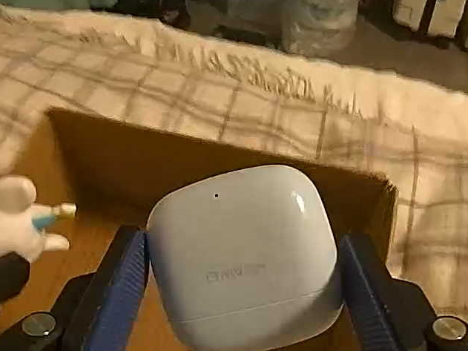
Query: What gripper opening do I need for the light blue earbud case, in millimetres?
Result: 45
